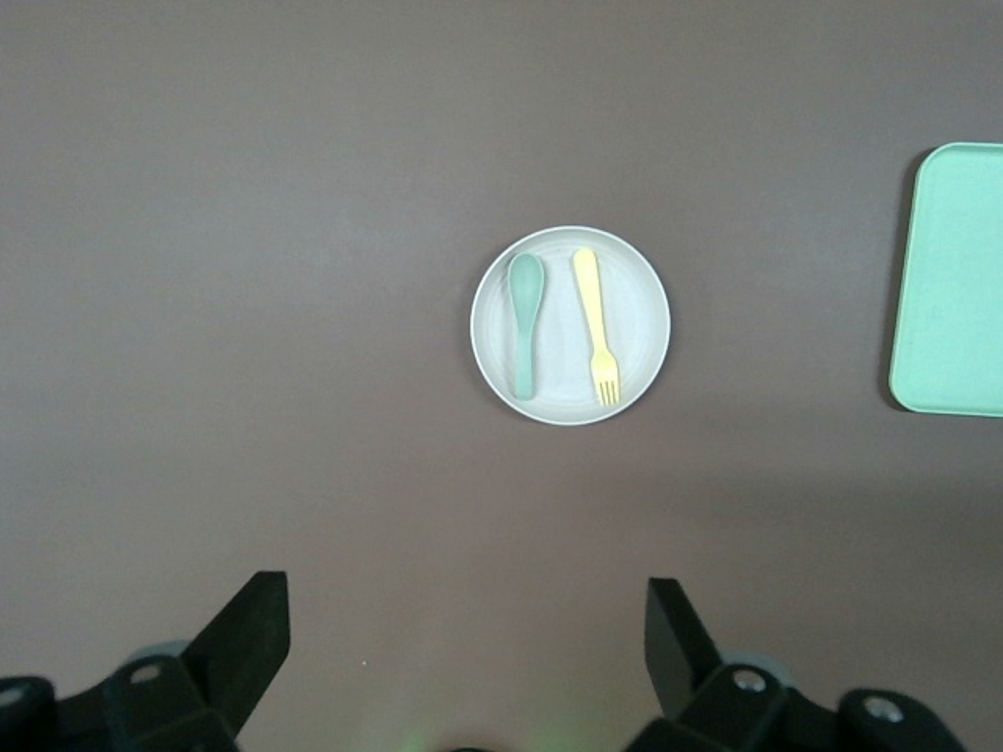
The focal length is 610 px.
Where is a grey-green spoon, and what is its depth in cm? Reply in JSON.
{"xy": [525, 320], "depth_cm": 62.4}
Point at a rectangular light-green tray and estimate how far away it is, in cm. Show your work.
Position in the image: (950, 282)
Opposite edges: (945, 144), (945, 414)
Size in the image = 414 - 144 = 270 px
Physical size ≈ 26.9 cm
Distance from the camera = focal length * physical size / size in the image = 610 * 26.9 / 270 = 60.8 cm
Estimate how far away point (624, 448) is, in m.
0.646
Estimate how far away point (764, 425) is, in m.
0.636
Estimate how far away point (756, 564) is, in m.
0.653
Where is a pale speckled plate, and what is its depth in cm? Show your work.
Position in the image: (571, 328)
Opposite edges: (470, 325), (671, 325)
Size in the image = 671 - 470 = 201 px
Physical size ≈ 20.4 cm
Distance from the camera = focal length * physical size / size in the image = 610 * 20.4 / 201 = 61.9 cm
